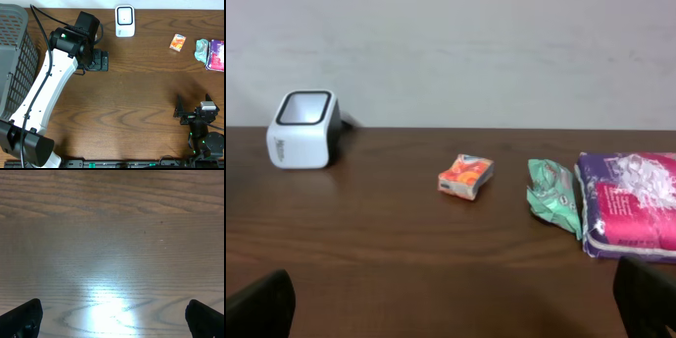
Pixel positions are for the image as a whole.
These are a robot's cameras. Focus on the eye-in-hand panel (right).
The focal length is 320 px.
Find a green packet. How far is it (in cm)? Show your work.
Pixel: (553, 195)
Endpoints: (529, 204), (574, 196)
Size in pixels = sqrt((574 - 529)^2 + (204 - 196)^2) = 46 px
Real size ≈ 5.4 cm
Distance = focal length * real size / size in pixels = 320 * 5.4 / 46 = 37.6 cm
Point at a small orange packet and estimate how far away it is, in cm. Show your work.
Pixel: (467, 177)
Endpoints: (446, 170), (485, 181)
Size in pixels = sqrt((485 - 446)^2 + (181 - 170)^2) = 41 px
Real size ≈ 5.4 cm
Distance = focal length * real size / size in pixels = 320 * 5.4 / 41 = 42.1 cm
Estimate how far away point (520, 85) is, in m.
0.579
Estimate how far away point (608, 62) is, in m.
0.557
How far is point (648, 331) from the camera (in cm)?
8.2
